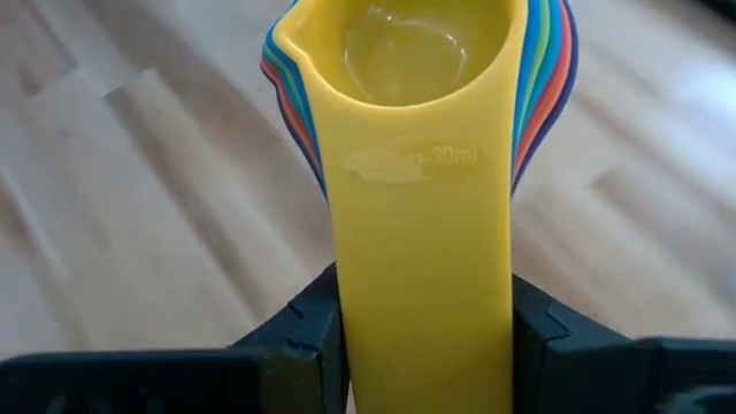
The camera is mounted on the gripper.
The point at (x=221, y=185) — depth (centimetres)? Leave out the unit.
26.3
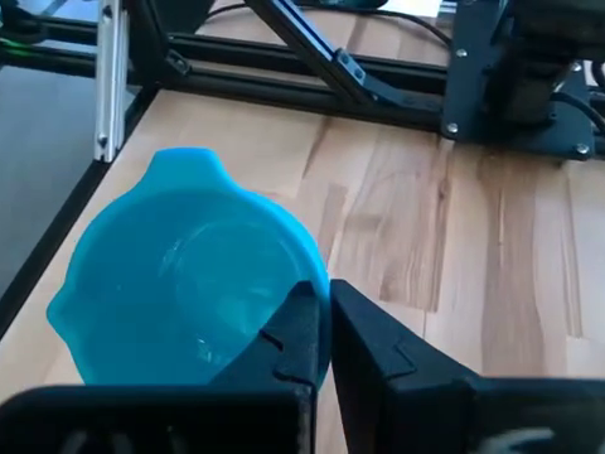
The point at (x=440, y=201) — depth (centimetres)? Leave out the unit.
36.2
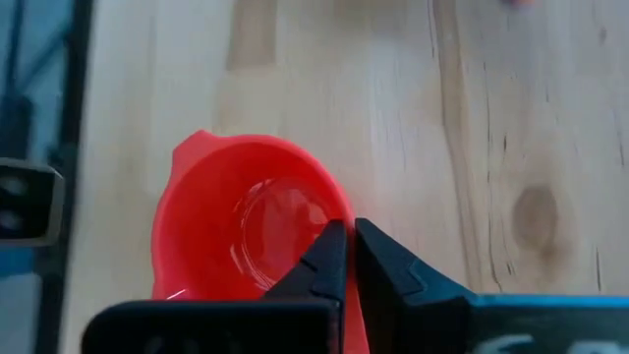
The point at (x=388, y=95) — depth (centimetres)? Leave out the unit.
15.9
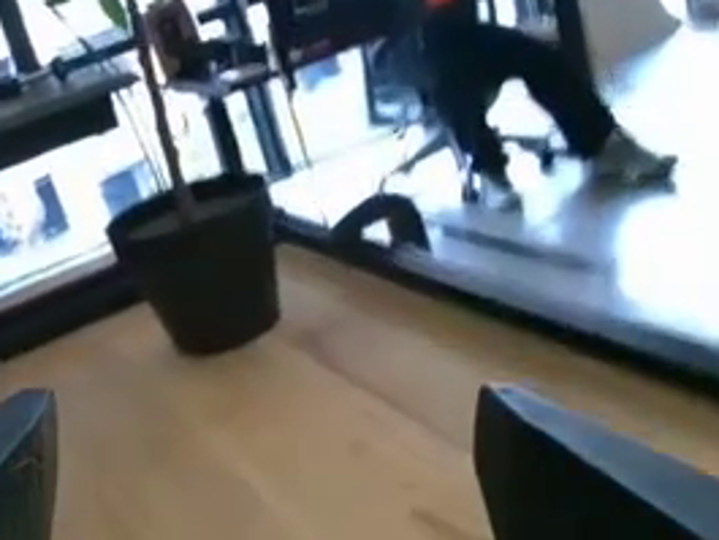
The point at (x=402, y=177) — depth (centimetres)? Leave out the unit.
343.3
